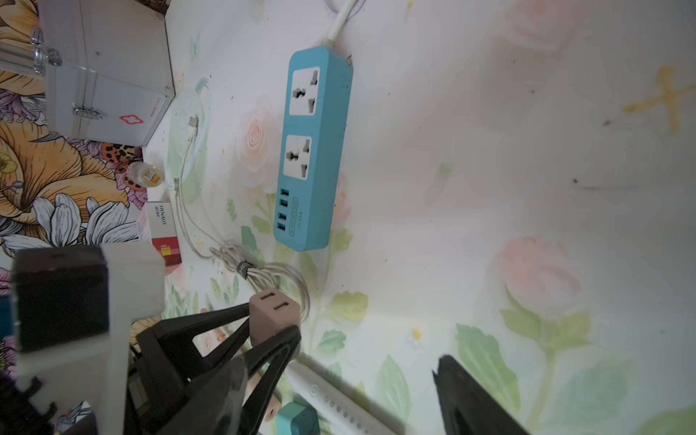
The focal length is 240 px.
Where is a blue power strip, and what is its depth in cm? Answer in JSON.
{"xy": [320, 76], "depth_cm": 19.7}
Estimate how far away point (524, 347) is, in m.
0.147
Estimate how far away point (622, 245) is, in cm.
12.0
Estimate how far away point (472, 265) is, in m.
0.163
